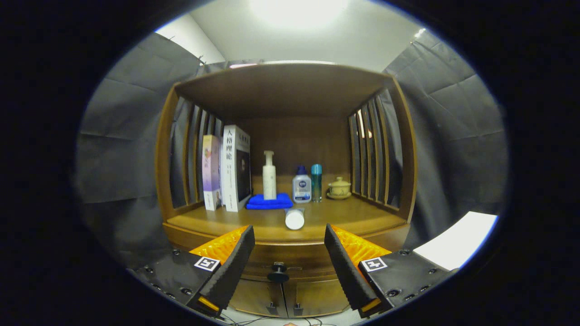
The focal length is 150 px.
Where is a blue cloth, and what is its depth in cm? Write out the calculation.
Pixel: (256, 203)
Opposite edges: (248, 202), (291, 200)
Size in pixels = √((291 − 248)² + (202 − 200)²) = 43 px
Actual size ≈ 12.4 cm
Distance = focal length × actual size / size in pixels = 150 × 12.4 / 43 = 43.3 cm
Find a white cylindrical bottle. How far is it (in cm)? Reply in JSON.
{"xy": [268, 169], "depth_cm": 46.9}
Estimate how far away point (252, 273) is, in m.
0.212
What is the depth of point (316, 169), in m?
0.471
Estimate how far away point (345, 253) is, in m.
0.085
